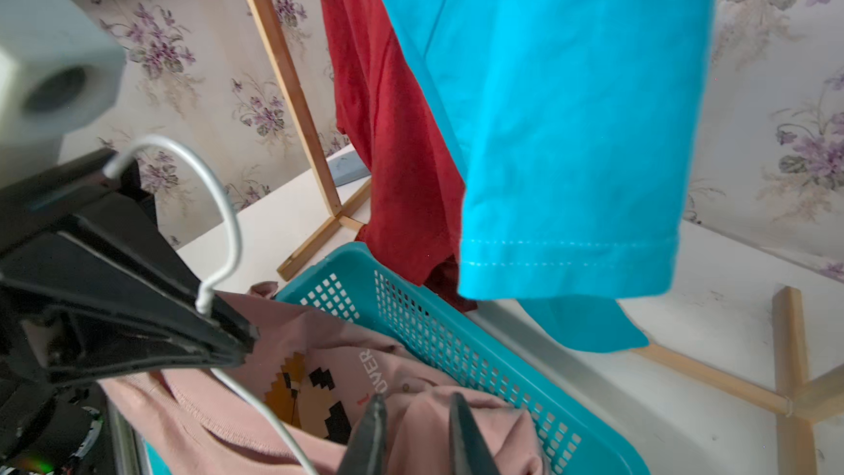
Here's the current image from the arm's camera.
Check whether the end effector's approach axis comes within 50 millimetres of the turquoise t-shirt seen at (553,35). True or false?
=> False
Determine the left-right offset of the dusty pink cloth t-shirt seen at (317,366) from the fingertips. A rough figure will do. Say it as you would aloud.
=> One hundred three millimetres left
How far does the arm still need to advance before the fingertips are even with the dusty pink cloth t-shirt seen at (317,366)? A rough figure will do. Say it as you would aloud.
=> One hundred eighty-four millimetres
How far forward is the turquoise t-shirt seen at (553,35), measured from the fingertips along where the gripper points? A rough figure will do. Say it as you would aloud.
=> Twenty-seven millimetres
